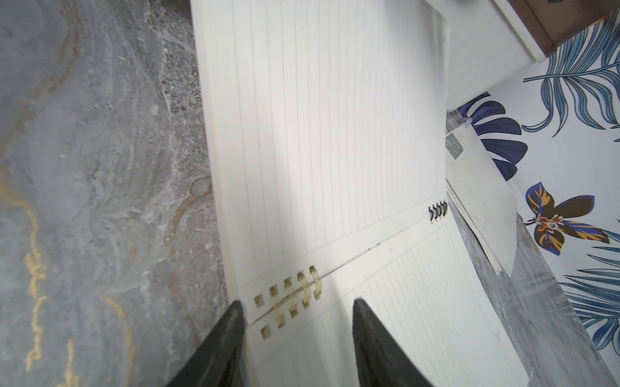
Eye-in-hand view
Prompt: left or right of the jaws: the lined page seen at column 324, row 75
Use a full sentence.
Response: Relative to the end effector, the lined page seen at column 324, row 75 falls on the right.

Prompt: How far ahead along the tool axis is the lined page seen at column 324, row 75 from the TCP? Roughly is fine. Use a full sentence.
Response: Along where the gripper points, the separation between its tips and the lined page seen at column 324, row 75 is 8 cm.

Prompt: Along the gripper frame's vertical axis, how far is the lined page seen at column 324, row 75 from where the gripper points? Roughly is fine. Use a full sentence.
Response: Measured in the wrist cam image, the lined page seen at column 324, row 75's vertical distance from the end effector's aim line is 9 cm up.

